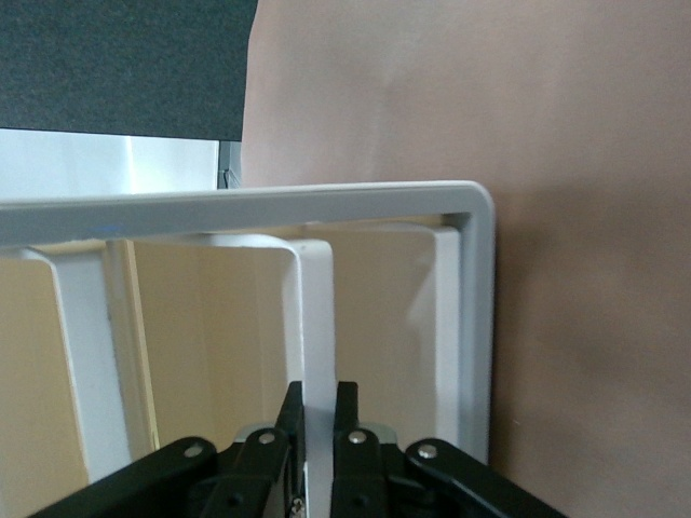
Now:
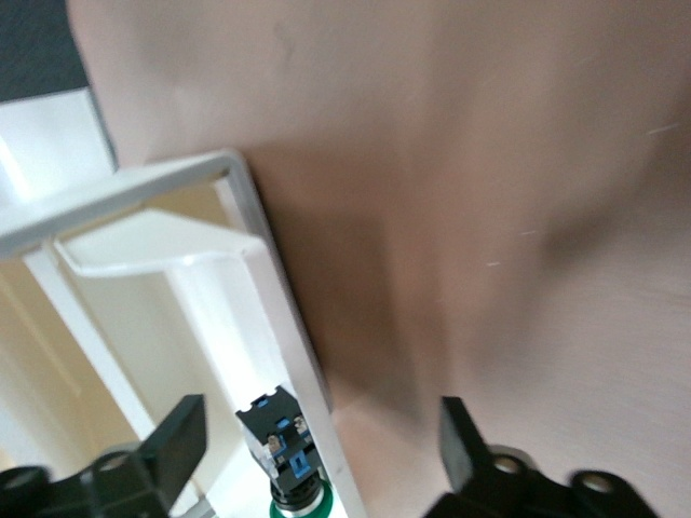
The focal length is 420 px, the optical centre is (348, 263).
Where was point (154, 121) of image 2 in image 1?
[316, 145]
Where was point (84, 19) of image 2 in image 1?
[270, 28]
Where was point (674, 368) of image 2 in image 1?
out of view
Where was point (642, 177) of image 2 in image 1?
out of view
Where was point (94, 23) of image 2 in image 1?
[282, 28]
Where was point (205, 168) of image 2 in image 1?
[437, 201]
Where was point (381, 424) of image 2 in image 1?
out of view
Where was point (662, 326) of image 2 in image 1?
out of view
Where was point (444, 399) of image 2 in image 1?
on the gripper
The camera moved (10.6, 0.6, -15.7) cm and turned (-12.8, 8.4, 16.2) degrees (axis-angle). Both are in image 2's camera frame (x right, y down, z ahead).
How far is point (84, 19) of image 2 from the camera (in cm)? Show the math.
In image 1: (270, 28)
Lens distortion: small
Without the rotation = (270, 28) rotated by (12.8, -8.4, -16.2) degrees = (91, -82)
Disparity in y = -82 − 19 = -101 px
Pixels from centre = -82 − 263 = -345 px
Depth = (focal length × move down − pixels from centre × move ahead) / disparity = (420 × 0.6 − (-345) × (-15.7)) / (-101) = (252 − 5416.5) / (-101) = -5164.5 / (-101) = 51.1 cm
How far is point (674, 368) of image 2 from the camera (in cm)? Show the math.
In image 1: out of view, so can't triangulate
Depth ≈ 15.3 cm
